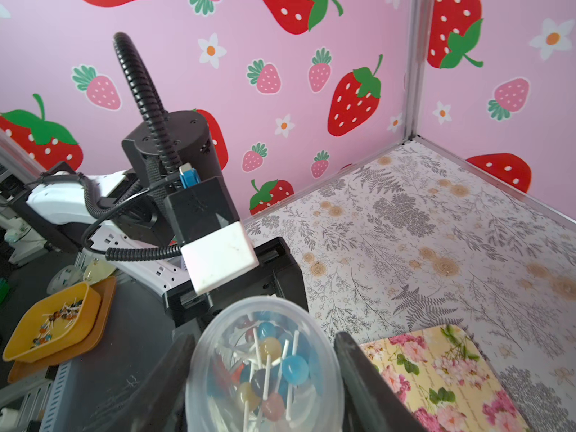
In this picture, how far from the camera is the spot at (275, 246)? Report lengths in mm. 195mm
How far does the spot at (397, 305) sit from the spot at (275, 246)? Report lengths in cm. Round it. 43cm
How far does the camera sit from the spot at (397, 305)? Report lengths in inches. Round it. 21in
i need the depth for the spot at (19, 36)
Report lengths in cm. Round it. 39cm
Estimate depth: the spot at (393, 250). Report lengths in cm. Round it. 61cm
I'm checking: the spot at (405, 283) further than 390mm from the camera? yes
